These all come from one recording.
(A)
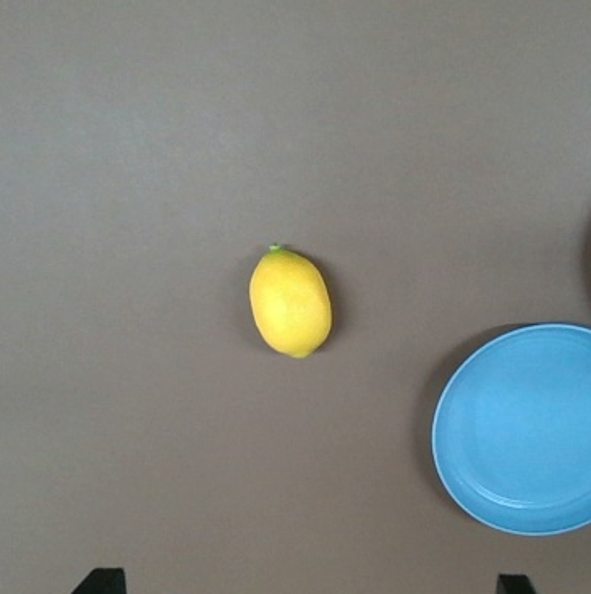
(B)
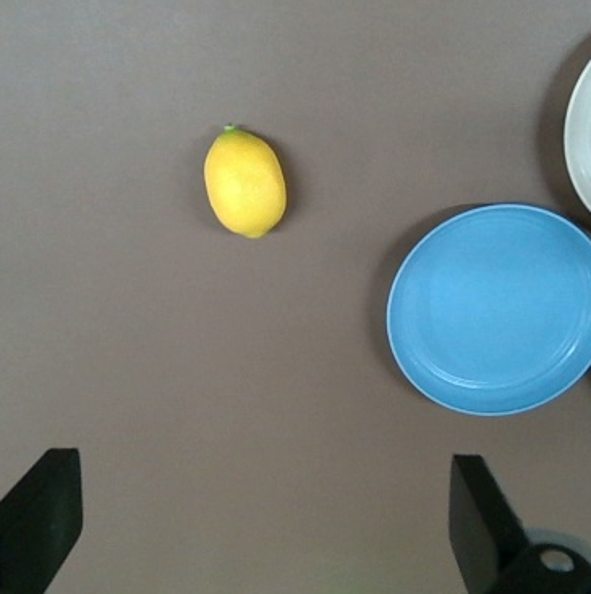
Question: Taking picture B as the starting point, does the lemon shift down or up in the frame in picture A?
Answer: Down

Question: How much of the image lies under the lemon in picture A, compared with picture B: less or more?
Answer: Less

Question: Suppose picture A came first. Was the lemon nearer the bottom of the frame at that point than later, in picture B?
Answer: Yes

